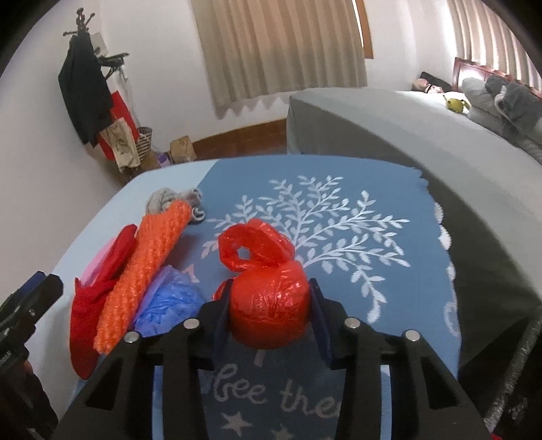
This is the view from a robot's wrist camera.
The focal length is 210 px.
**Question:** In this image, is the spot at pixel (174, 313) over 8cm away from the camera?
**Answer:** Yep.

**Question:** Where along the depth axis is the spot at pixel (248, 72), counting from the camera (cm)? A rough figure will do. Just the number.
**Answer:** 145

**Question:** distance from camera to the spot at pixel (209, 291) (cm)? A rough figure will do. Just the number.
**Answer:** 16

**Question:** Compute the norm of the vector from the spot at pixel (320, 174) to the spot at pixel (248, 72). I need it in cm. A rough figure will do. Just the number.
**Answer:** 180

